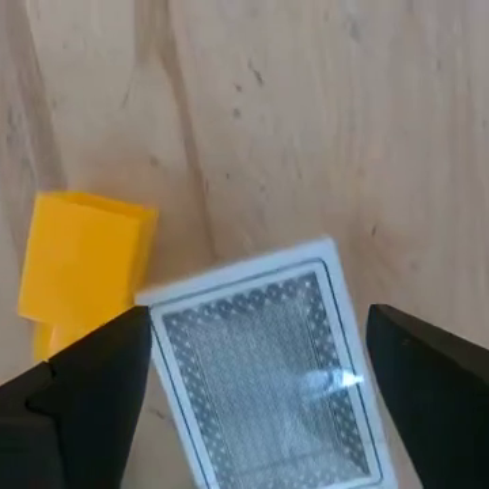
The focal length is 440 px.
1. How far apart are the jaw tips and the yellow brick @ (84, 265)?
The gap between the jaw tips and the yellow brick @ (84, 265) is about 5.3 centimetres.
2. How far apart are the jaw tips and the picture card @ (269, 367)?
The gap between the jaw tips and the picture card @ (269, 367) is about 4.1 centimetres.
